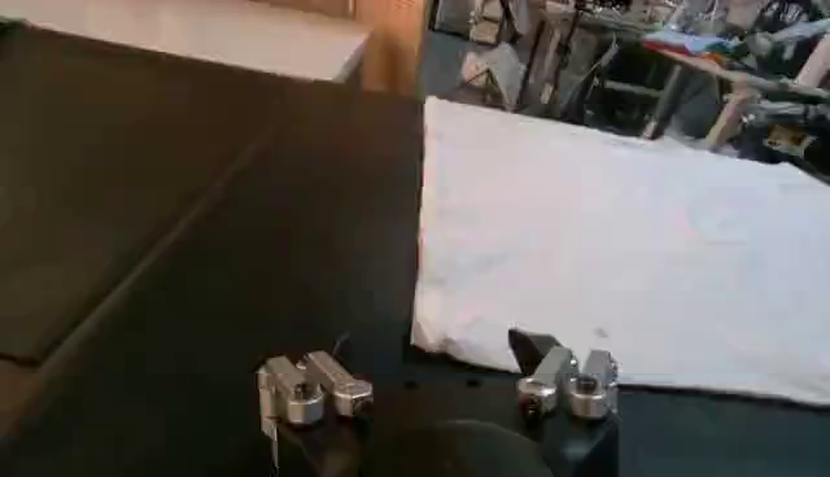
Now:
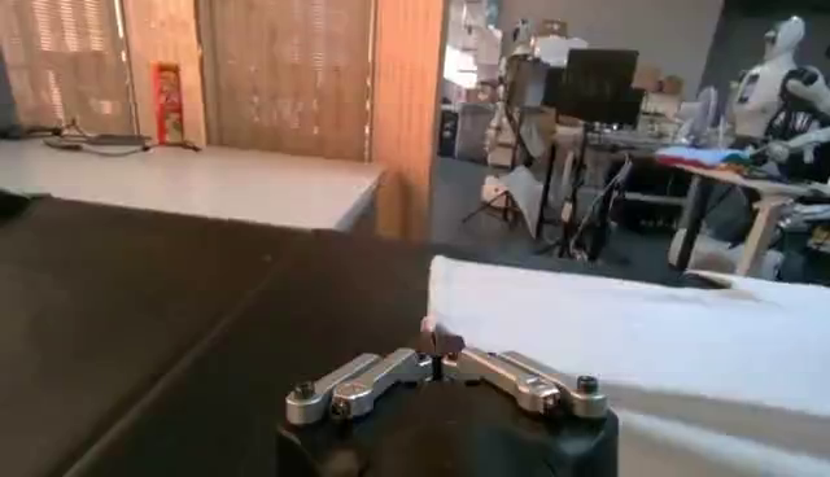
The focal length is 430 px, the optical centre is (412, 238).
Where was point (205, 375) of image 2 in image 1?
[241, 187]
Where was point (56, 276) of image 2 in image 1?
[71, 101]
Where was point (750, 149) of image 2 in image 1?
[735, 40]
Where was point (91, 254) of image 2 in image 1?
[96, 84]
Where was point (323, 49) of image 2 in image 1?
out of view
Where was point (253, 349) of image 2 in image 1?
[278, 171]
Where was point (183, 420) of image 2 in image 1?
[233, 215]
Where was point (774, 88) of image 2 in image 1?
out of view
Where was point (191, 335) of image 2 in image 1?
[219, 157]
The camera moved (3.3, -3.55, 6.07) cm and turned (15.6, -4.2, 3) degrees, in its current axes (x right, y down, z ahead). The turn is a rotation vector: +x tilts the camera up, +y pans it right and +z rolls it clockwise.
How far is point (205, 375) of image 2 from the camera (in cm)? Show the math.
Match in image 1: (241, 187)
Lens distortion: small
With the camera's turn undone = (241, 187) rotated by (-15.6, 4.2, -3) degrees = (276, 313)
Disparity in x = 276 - 205 = 71 px
Pixels from centre = 276 - 412 = -136 px
Depth = (focal length * move right - pixels from centre * move ahead) / disparity = (430 * 3.3 - (-136) * 6.07) / 71 = (1419 - (-825.52)) / 71 = 2244.52 / 71 = 31.6 cm
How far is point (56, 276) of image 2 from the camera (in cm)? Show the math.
Match in image 1: (71, 101)
Lens distortion: small
With the camera's turn undone = (71, 101) rotated by (-15.6, 4.2, -3) degrees = (129, 242)
Disparity in x = 129 - 56 = 73 px
Pixels from centre = 129 - 412 = -283 px
Depth = (focal length * move right - pixels from centre * move ahead) / disparity = (430 * 3.3 - (-283) * 6.07) / 73 = (1419 - (-1717.81)) / 73 = 3136.81 / 73 = 43.0 cm
